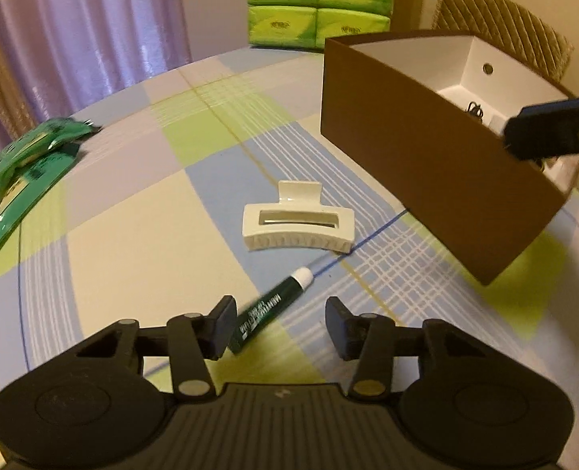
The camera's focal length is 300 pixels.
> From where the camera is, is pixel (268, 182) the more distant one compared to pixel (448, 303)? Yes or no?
yes
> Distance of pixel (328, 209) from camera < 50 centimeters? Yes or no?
yes
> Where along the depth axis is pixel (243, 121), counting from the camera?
approx. 34.8 centimeters
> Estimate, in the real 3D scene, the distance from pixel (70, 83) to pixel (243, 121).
approx. 115.4 centimeters
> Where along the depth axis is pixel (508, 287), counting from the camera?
approx. 21.9 centimeters
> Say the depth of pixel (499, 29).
approx. 51.4 centimeters
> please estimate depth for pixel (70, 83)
approx. 90.2 centimeters
